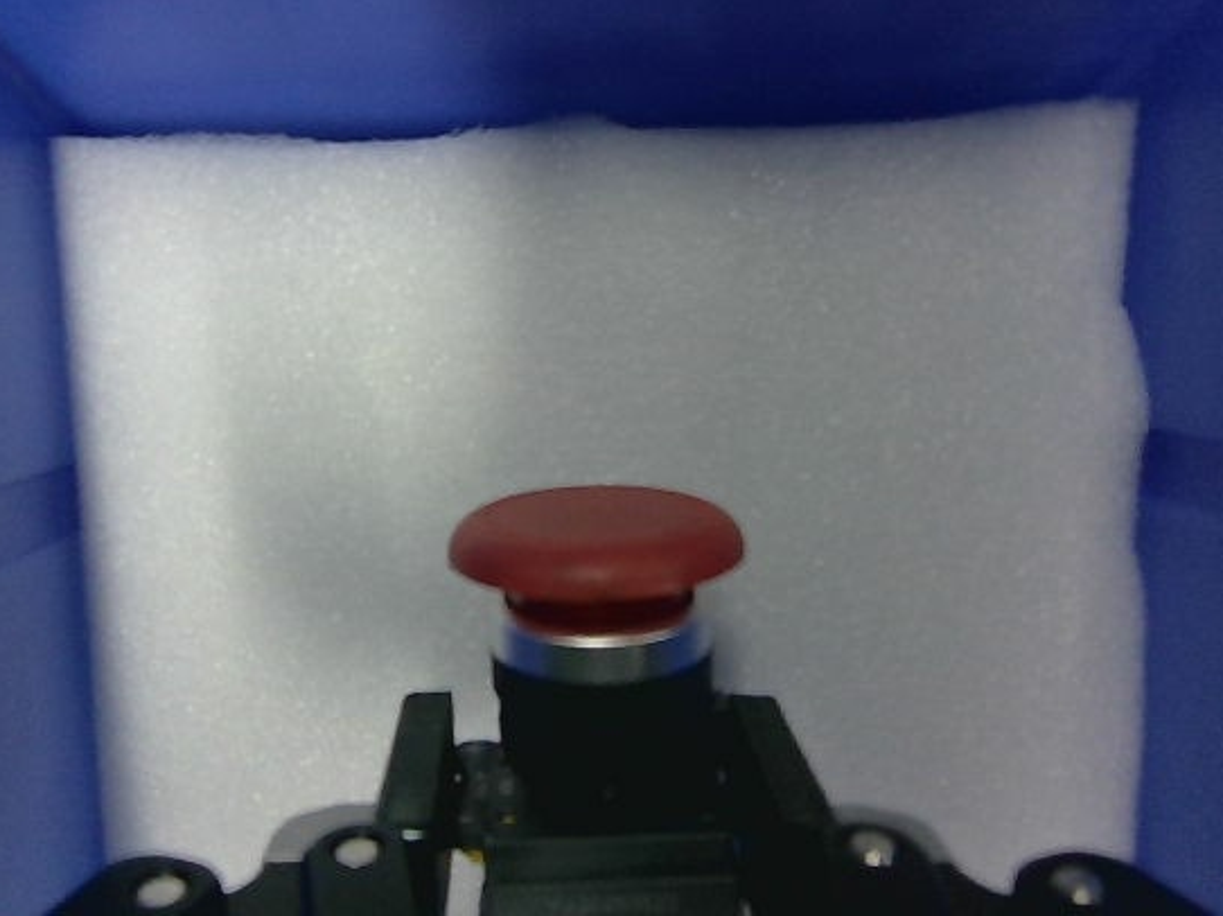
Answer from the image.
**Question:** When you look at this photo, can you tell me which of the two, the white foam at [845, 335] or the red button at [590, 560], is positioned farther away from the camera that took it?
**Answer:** The white foam

